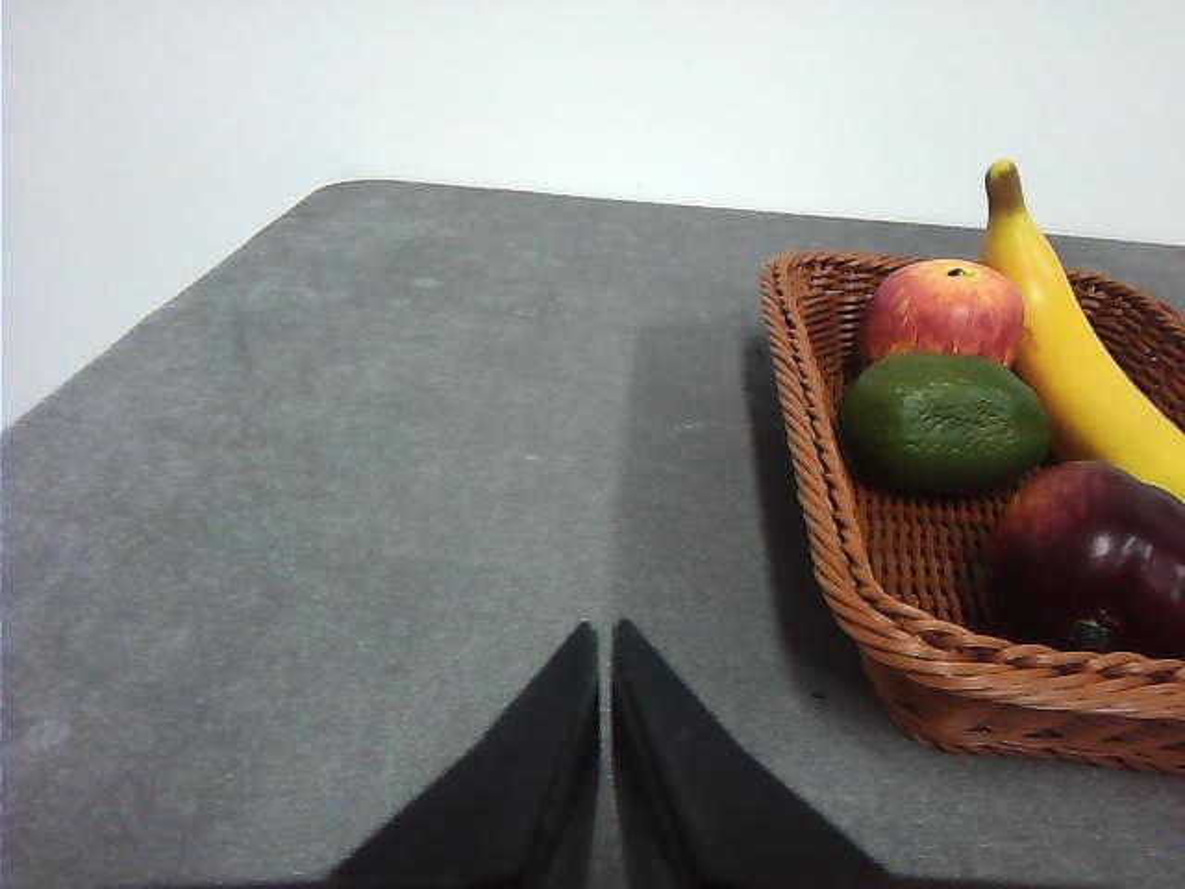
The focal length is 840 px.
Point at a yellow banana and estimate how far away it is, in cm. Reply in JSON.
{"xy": [1104, 421], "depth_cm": 34.1}
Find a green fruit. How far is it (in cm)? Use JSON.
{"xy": [932, 425], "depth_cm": 32.0}
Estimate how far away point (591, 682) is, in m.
0.103
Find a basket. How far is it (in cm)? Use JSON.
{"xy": [898, 560], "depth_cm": 31.3}
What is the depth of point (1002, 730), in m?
0.235
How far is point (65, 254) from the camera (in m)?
0.740
